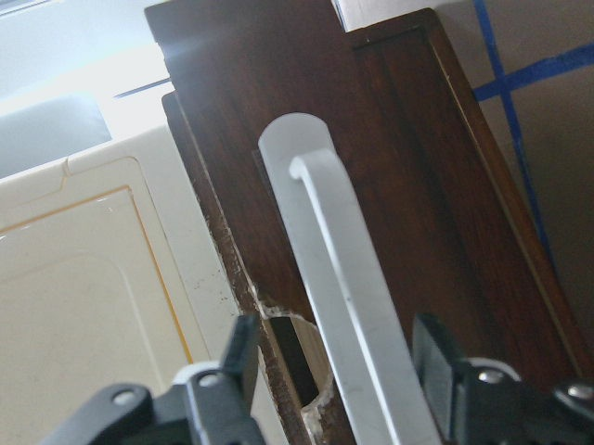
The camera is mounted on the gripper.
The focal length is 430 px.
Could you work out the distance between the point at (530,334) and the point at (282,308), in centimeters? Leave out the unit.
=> 20.1
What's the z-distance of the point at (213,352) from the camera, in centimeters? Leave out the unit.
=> 27.8
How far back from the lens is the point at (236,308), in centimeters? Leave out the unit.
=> 28.2
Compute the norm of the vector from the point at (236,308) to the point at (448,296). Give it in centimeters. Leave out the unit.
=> 14.0
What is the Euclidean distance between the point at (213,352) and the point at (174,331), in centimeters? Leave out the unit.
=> 2.9
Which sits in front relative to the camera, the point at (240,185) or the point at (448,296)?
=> point at (240,185)
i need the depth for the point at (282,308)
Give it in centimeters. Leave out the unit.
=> 17.2
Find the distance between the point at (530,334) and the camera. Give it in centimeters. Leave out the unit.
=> 28.8
